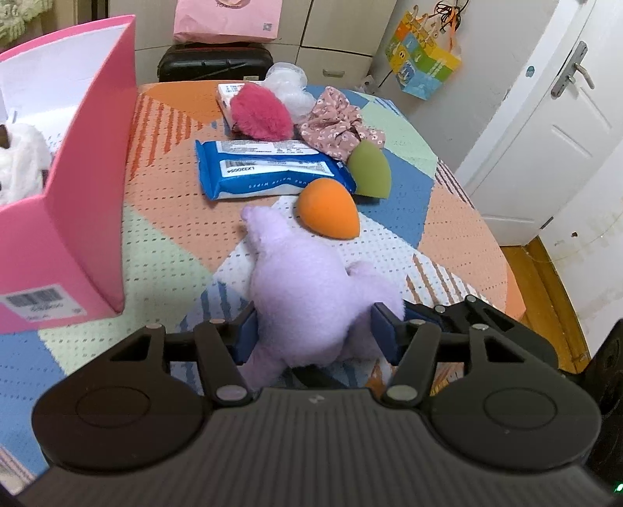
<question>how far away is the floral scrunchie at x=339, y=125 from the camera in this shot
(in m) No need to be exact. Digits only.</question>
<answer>0.26</answer>
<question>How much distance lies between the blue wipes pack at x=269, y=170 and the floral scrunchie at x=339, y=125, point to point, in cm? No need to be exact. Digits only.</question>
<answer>9</answer>
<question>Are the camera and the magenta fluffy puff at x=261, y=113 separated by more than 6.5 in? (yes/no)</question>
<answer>yes</answer>
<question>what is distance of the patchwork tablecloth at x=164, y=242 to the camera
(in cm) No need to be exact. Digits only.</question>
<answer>19</answer>
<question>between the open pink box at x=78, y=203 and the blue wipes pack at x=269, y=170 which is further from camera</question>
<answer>blue wipes pack</answer>
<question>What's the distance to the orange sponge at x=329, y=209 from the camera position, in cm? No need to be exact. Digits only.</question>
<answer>21</answer>
